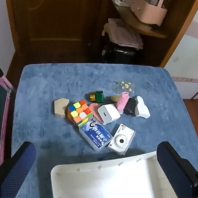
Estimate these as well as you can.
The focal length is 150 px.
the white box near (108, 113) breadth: 6.1 cm
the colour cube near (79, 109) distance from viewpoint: 42.4 cm
